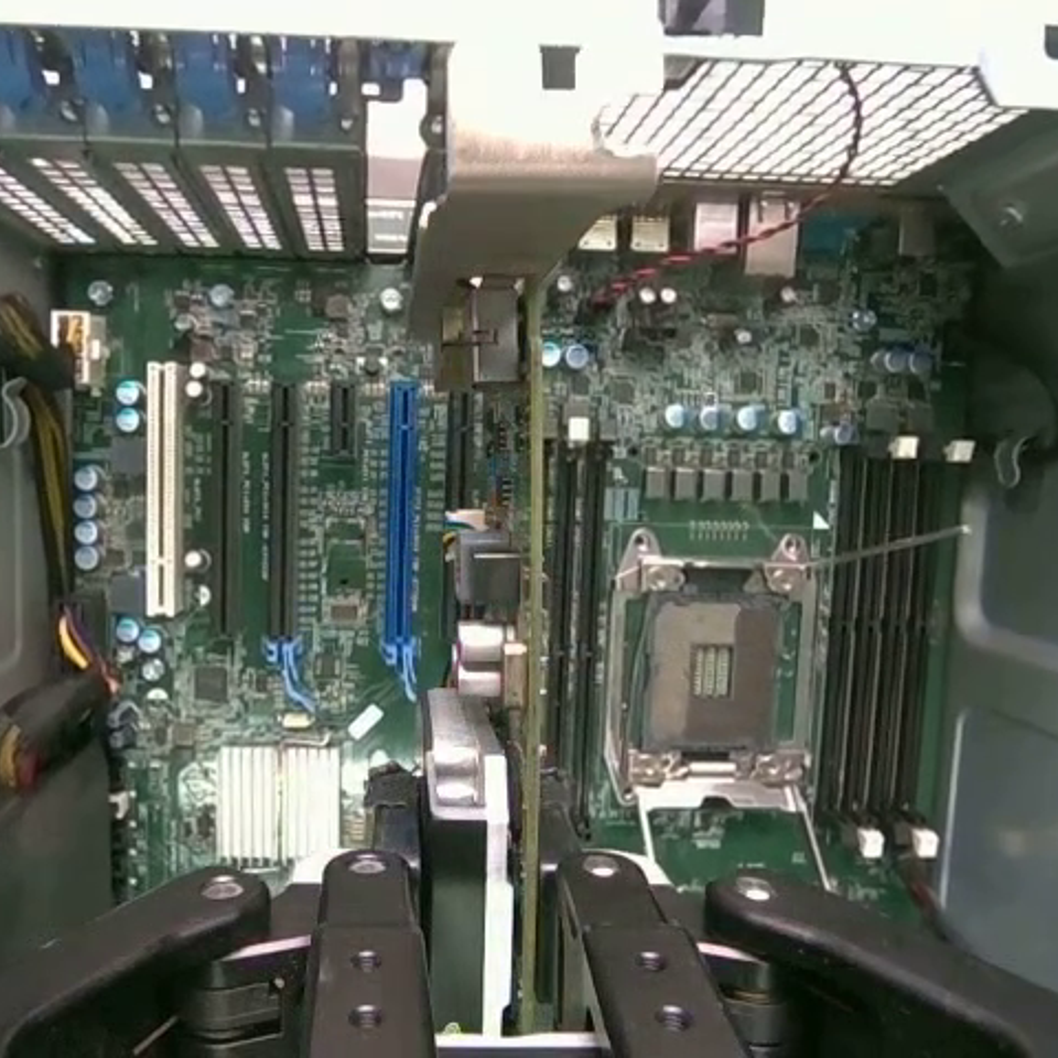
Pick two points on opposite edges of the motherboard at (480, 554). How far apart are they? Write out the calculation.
True size ≈ 31.1 cm
Endpoints: (78, 549), (942, 560)
Apparent size = √((942 − 78)² + (560 − 549)²) = 864 px
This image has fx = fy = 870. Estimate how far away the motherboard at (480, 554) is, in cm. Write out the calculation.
Depth = focal length × true size ÷ apparent size = 870 × 31.1 ÷ 864 = 31.3 cm
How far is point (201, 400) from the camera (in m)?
0.300
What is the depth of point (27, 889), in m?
0.227
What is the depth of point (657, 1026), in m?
0.075
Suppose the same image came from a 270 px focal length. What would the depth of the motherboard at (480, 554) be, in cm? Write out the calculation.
Depth = focal length × true size ÷ apparent size = 270 × 31.1 ÷ 864 = 9.7 cm
